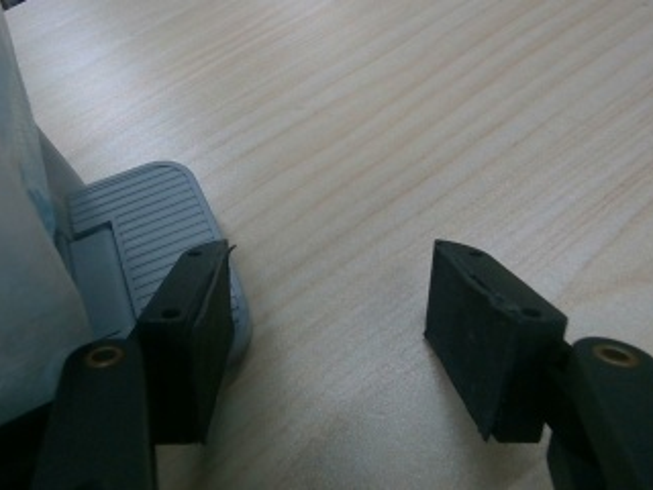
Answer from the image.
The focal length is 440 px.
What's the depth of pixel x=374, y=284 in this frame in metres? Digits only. 0.126
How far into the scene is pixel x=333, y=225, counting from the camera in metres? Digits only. 0.139
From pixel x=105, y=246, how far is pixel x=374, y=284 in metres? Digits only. 0.082
